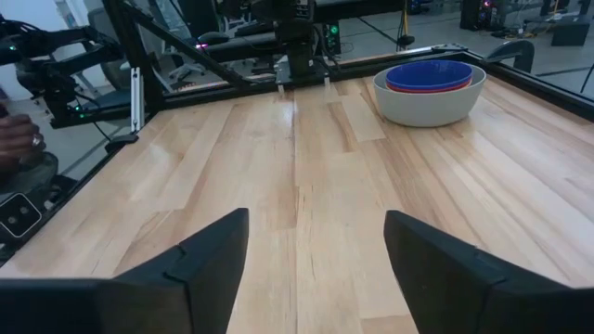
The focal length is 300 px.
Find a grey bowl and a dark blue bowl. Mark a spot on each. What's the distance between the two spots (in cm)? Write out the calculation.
Grey bowl: pixel (429, 102), depth ≈ 41.4 cm
Dark blue bowl: pixel (429, 75), depth ≈ 49.5 cm
Gap across the image ≈ 7.2 cm
Depth gap = 49.5 − 41.4 = 8.1 cm
Distance = √(gap across the image² + depth gap²) = √(7.2² + 8.1²) = 10.8 cm
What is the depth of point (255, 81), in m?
0.713
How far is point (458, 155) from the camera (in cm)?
37.4
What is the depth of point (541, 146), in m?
0.363
